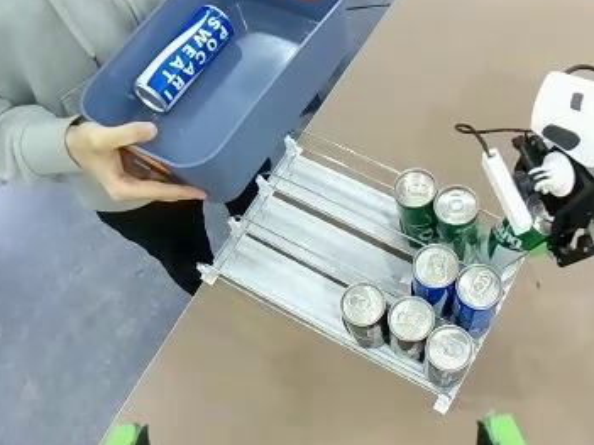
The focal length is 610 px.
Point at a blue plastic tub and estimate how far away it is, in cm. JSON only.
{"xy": [224, 156], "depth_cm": 60.4}
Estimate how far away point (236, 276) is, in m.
0.833
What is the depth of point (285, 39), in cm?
73.7
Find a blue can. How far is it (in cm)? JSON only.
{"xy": [205, 34], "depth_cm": 69.0}
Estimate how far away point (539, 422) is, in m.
0.704
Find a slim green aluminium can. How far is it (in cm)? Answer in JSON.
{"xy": [457, 203], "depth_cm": 68.2}
